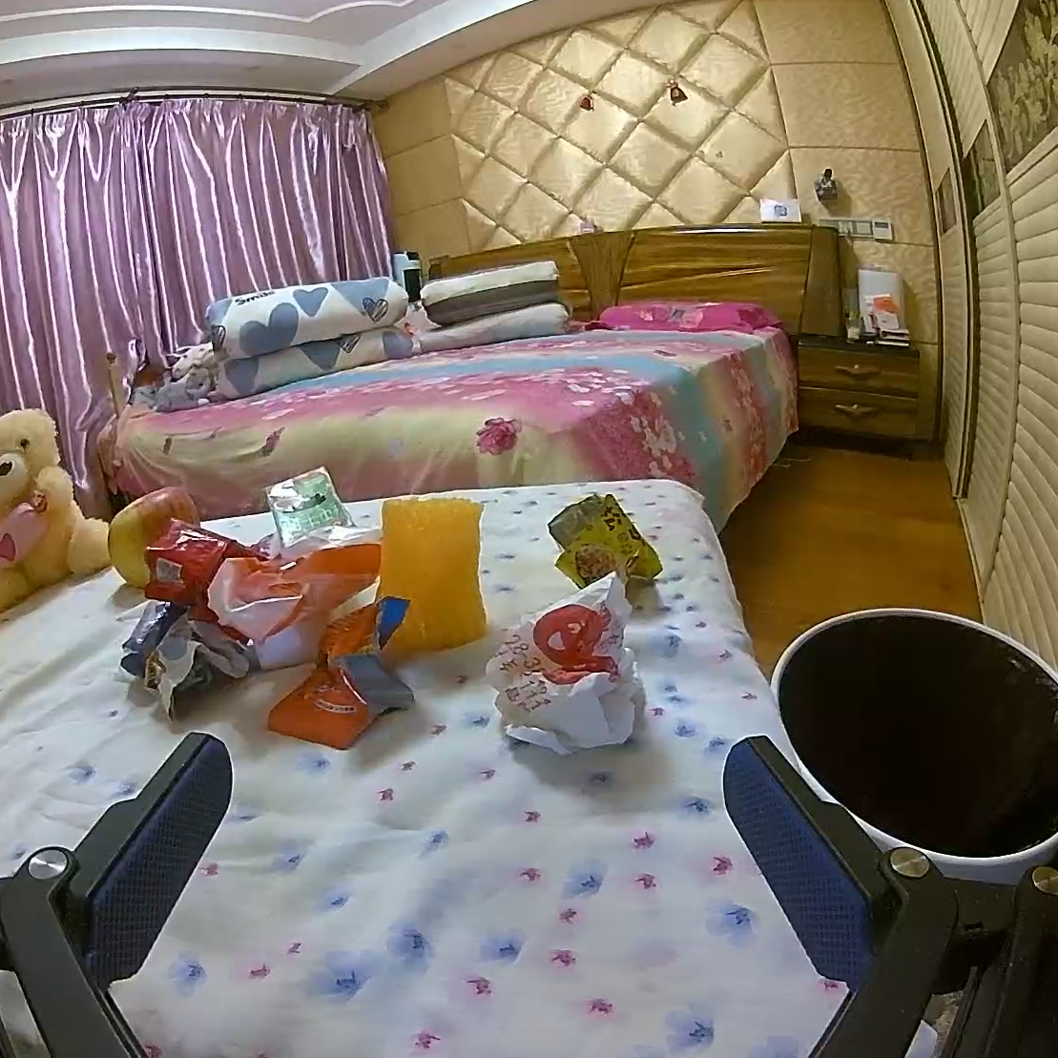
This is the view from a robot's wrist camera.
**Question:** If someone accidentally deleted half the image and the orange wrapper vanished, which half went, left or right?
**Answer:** left

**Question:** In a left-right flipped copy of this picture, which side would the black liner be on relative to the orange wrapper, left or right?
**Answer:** left

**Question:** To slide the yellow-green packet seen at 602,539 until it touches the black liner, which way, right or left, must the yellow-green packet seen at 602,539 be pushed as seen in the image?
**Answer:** right

